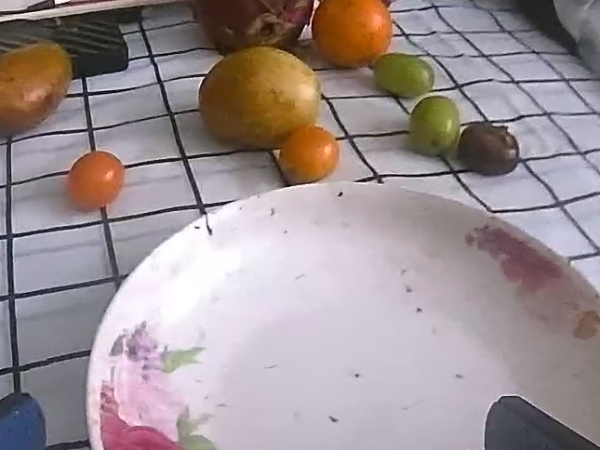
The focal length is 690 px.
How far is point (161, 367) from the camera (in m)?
0.25
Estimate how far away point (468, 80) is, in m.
0.44
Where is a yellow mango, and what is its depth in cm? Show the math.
Pixel: (260, 94)
Endpoints: (198, 98), (322, 98)
Size in the image = 322 - 198 = 124 px
Actual size ≈ 6.4 cm
Distance from the camera = focal length * actual size / size in the image = 690 * 6.4 / 124 = 35.6 cm
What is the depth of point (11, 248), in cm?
30.7
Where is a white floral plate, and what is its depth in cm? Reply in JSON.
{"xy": [365, 357], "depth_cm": 26.8}
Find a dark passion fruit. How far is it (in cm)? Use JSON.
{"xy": [489, 148], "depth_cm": 36.4}
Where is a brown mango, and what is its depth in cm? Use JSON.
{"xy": [17, 86], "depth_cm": 35.6}
